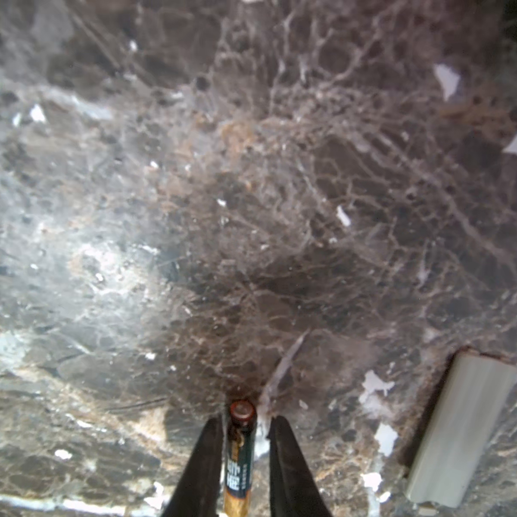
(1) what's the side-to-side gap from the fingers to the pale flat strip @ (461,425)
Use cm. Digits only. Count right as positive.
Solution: 7.7
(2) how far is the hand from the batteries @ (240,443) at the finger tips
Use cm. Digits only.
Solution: 0.5
